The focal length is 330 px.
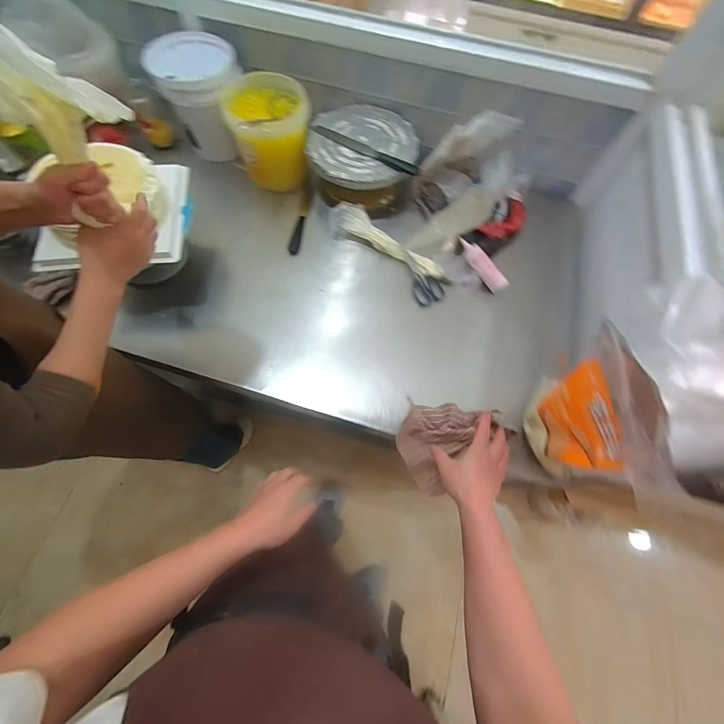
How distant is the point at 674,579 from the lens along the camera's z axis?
1.29 m

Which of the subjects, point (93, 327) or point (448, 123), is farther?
point (448, 123)

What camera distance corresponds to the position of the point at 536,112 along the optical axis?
34.50 inches

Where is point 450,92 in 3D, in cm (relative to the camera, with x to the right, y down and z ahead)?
(23.1, -70.0, 85.5)

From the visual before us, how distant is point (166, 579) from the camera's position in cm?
36.2

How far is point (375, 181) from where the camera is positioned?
80.6 centimetres

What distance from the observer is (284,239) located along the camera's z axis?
2.874 feet

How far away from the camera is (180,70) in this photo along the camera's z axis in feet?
2.65

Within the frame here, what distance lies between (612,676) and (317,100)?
2.15 m

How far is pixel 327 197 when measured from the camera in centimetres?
93.6

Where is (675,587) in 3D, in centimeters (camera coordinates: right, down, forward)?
(122.3, 88.0, 128.5)

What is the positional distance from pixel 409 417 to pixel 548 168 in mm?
851

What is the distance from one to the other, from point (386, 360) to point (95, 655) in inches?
24.14

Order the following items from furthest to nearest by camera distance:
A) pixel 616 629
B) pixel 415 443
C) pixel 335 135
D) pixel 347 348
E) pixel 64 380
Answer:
pixel 616 629, pixel 335 135, pixel 347 348, pixel 415 443, pixel 64 380

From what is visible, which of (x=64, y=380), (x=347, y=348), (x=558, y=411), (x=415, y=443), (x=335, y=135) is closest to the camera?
(x=64, y=380)

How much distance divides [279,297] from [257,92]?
1.734 feet

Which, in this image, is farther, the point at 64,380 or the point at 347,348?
the point at 347,348

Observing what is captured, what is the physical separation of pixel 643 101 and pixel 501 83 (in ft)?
1.06

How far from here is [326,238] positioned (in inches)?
34.17

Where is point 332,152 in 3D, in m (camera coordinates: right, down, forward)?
(-0.074, -0.536, 0.843)

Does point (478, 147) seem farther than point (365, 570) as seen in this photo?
No

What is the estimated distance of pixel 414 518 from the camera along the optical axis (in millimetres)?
1322

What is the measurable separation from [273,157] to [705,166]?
89.8 centimetres
